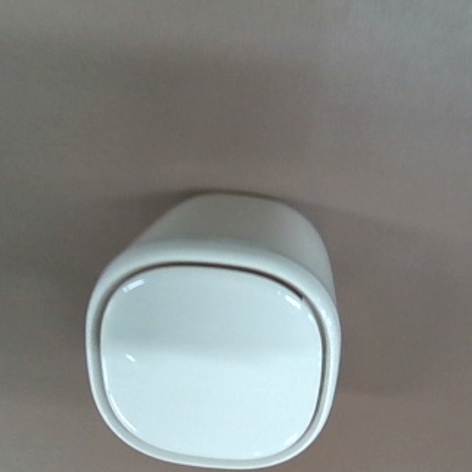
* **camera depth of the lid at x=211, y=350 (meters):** 0.29
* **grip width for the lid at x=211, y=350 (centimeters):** 12
